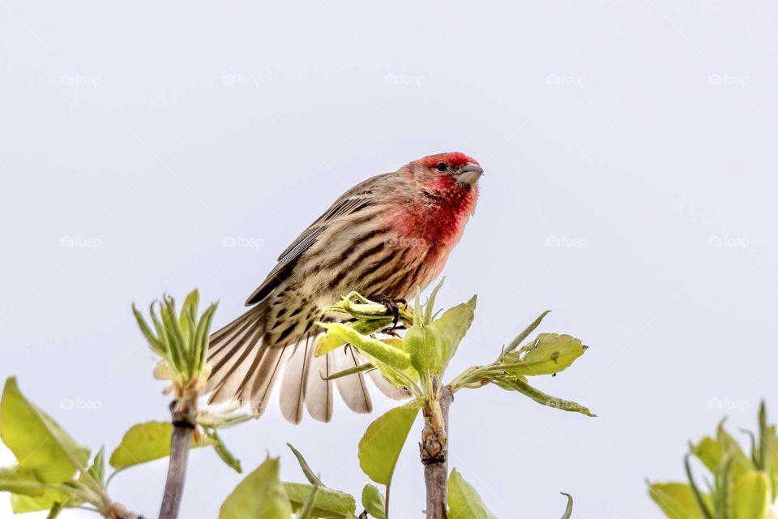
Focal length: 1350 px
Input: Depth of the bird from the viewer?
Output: Around 0.495 meters.
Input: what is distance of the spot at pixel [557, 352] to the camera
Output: Around 0.263 meters.
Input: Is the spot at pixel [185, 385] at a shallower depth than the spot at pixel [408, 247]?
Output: Yes.
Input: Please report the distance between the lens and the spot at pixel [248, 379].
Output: Around 0.501 meters.
